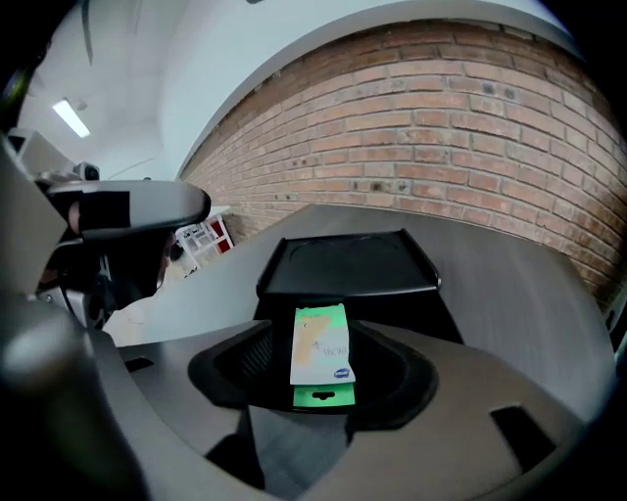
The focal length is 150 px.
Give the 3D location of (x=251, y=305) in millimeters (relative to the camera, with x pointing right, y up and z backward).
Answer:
(-114, -108, -249)

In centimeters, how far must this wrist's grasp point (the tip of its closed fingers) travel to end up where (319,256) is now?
13.9

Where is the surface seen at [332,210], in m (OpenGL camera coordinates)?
(0.082, 0.152, -0.608)

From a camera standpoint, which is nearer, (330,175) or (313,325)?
(313,325)

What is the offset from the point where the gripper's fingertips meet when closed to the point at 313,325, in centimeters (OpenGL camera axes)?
(0.7, -4.9, -7.2)

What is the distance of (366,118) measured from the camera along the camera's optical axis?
395 mm

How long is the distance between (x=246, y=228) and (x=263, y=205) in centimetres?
49.7

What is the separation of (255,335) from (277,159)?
845mm

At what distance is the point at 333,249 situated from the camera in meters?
0.251

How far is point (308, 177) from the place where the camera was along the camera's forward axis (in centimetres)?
67.4

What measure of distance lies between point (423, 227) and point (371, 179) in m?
0.257

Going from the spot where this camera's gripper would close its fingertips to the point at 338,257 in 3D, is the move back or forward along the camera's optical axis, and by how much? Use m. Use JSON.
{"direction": "forward", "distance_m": 0.124}

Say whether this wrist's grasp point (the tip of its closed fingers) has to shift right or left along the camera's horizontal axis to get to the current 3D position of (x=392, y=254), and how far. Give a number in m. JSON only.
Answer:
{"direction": "right", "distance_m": 0.130}

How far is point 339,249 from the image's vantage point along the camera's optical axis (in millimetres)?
248

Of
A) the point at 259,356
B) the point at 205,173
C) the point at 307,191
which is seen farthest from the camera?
the point at 205,173

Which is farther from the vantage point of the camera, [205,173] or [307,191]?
[205,173]

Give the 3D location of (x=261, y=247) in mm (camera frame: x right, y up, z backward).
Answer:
(-158, -1, -434)

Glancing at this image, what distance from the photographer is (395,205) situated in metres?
0.505

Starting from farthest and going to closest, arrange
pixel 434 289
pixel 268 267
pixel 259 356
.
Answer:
1. pixel 268 267
2. pixel 434 289
3. pixel 259 356

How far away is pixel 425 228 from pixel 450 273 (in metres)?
0.200

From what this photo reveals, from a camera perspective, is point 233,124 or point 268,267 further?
point 233,124

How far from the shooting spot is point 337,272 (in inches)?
8.05

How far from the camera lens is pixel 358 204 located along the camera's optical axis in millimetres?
598

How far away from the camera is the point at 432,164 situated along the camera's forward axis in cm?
35.6

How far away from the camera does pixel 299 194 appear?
2.499 ft

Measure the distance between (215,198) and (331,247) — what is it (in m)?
1.867

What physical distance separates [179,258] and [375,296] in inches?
128.78
